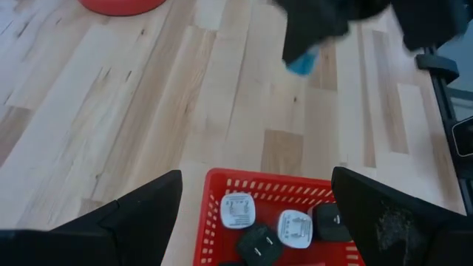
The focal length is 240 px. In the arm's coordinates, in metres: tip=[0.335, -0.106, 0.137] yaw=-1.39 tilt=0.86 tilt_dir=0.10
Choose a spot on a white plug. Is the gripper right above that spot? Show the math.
White plug: at (237, 204)
Where the gripper would land: (239, 219)
Error right in the picture ≈ -0.002 m
Error up in the picture ≈ 0.012 m
Picture right, in the arm's axes = (cos(yaw), sin(yaw)) = (cos(-1.39), sin(-1.39)) = (0.180, -0.984)
Picture up, in the arm's axes = (-sin(yaw), cos(yaw)) = (0.984, 0.180)
Move = error right × picture right + error up × picture up = -0.002 × (0.180, -0.984) + 0.012 × (0.984, 0.180) = (0.011, 0.004) m
Goal = tip + move = (0.335, -0.106) + (0.011, 0.004) = (0.346, -0.102) m
Distance to move = √(0.011² + 0.004²) = 0.012 m
Lined up (within 0.02 m)? 0.012 < 0.02, so yes
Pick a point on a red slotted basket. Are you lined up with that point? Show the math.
Red slotted basket: at (281, 192)
Where the gripper would land: (239, 219)
Error right in the picture ≈ 0.039 m
Error up in the picture ≈ 0.024 m
Picture right, in the arm's axes = (cos(yaw), sin(yaw)) = (cos(-1.39), sin(-1.39)) = (0.180, -0.984)
Picture up, in the arm's axes = (-sin(yaw), cos(yaw)) = (0.984, 0.180)
Move = error right × picture right + error up × picture up = 0.039 × (0.180, -0.984) + 0.024 × (0.984, 0.180) = (0.031, -0.034) m
Goal = tip + move = (0.335, -0.106) + (0.031, -0.034) = (0.366, -0.140) m
Distance to move = √(0.031² + (-0.034)²) = 0.046 m
Lined up (within 0.02 m)? 0.046 ≥ 0.02, so no
